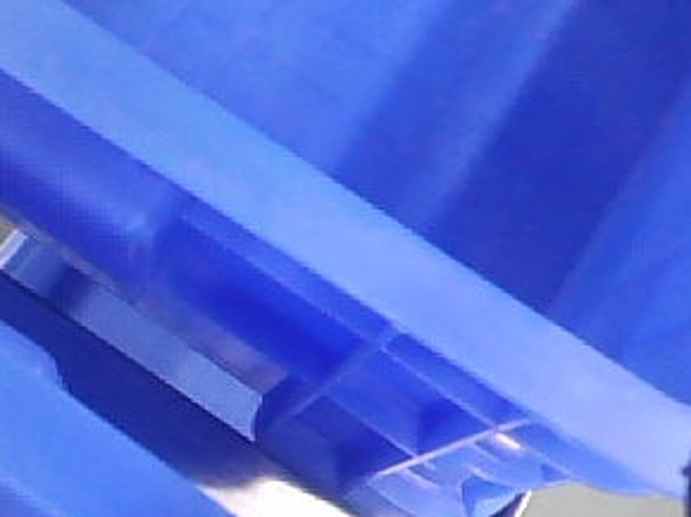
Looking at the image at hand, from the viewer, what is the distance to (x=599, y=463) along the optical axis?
0.19 meters

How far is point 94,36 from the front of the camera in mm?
191

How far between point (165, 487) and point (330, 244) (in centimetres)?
4.6

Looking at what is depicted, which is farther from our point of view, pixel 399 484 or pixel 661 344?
pixel 399 484

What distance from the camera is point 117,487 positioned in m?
0.17

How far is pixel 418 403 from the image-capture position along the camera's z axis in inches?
10.06

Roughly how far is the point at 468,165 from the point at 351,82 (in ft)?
0.15

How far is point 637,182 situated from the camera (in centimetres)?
38.7

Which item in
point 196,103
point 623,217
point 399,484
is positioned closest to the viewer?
point 196,103

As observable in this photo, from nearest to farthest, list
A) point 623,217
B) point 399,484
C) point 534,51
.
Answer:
1. point 399,484
2. point 623,217
3. point 534,51

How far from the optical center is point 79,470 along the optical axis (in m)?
0.17

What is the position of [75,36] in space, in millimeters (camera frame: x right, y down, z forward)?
(-44, -36, 191)

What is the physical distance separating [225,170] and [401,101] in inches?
8.01

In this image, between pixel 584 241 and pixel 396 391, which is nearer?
pixel 396 391

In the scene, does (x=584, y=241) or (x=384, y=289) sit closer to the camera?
(x=384, y=289)

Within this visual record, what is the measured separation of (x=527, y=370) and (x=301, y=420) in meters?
0.13

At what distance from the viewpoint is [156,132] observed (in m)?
0.19

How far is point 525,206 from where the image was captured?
1.254 ft

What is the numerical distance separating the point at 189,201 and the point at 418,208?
18.6cm

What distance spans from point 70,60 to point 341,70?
0.658 ft

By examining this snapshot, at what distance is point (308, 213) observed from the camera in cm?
18.8

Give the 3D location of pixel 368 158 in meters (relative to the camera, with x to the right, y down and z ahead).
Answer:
(0.007, -0.032, 0.375)

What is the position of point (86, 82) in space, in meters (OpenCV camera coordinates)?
(-0.042, -0.029, 0.189)
